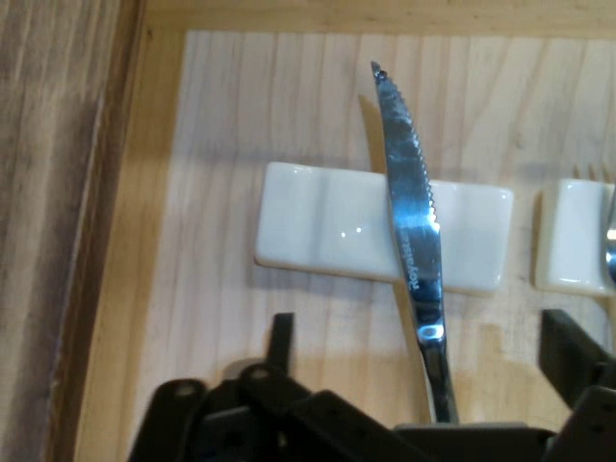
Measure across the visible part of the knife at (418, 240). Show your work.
Physical size ≈ 1.8 cm
Opposite edges: (396, 245), (440, 236)
Size in the image = √((440 - 396)² + (245 - 236)²) = 45 px
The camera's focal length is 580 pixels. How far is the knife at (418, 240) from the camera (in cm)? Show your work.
Depth = focal length · physical size / size in the image = 580 · 1.8 / 45 = 23.2 cm
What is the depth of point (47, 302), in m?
0.160
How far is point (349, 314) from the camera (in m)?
0.256
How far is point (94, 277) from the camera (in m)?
0.170
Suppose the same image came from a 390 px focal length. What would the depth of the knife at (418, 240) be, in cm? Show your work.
Depth = focal length · physical size / size in the image = 390 · 1.8 / 45 = 15.6 cm
